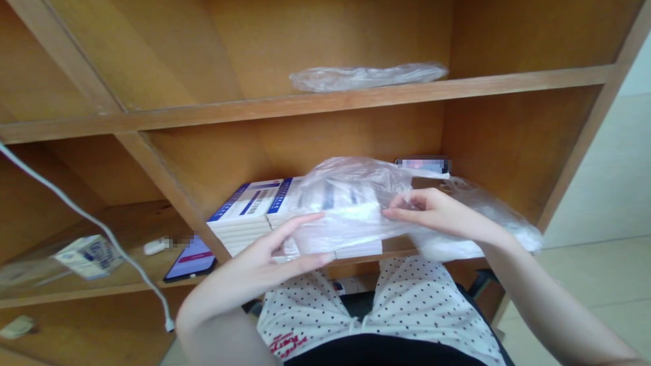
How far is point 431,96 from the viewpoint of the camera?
0.674ft

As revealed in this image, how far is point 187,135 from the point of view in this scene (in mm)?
318

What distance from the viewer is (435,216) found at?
22.9 cm

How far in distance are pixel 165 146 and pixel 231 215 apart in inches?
5.62

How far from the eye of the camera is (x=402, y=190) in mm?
266

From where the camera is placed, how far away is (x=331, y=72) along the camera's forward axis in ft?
0.94

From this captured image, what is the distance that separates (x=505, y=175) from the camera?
0.39 meters

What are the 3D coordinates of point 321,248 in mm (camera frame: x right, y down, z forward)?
(-3, 91, 239)

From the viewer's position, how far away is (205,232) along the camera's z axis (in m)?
0.33

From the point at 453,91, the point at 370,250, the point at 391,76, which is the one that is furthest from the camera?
the point at 370,250

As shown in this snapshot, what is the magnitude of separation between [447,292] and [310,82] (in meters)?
0.57

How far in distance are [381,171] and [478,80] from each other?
171 millimetres

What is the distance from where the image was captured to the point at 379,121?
22.00 inches

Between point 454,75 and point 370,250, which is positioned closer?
point 370,250

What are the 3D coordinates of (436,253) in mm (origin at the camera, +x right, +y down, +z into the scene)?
(186, 155, 353)

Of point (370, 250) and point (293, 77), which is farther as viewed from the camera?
point (370, 250)

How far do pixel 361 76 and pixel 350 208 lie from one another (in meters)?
0.24

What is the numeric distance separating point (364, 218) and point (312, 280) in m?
0.38

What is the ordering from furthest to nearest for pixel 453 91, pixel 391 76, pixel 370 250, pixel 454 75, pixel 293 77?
pixel 454 75, pixel 370 250, pixel 293 77, pixel 391 76, pixel 453 91

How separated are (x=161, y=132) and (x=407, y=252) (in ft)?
1.43

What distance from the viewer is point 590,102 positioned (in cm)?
21.2

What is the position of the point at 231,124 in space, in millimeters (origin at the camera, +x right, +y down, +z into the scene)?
(-188, -157, 446)
